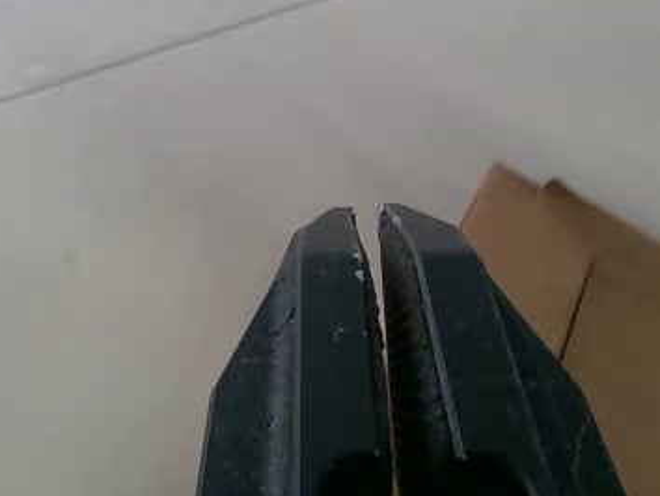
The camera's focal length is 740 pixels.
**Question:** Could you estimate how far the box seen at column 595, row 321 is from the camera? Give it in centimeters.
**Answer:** Roughly 15.2 centimeters.

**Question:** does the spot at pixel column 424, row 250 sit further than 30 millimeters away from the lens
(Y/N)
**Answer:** Y.

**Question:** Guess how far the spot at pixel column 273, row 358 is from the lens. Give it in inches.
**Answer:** Roughly 2.7 inches.

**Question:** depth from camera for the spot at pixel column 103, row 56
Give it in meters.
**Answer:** Roughly 0.295 meters.

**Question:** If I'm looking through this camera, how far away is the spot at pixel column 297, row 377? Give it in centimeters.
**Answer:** Roughly 6.5 centimeters.

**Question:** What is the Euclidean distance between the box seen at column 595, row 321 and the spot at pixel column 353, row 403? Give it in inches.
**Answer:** Roughly 4.0 inches.

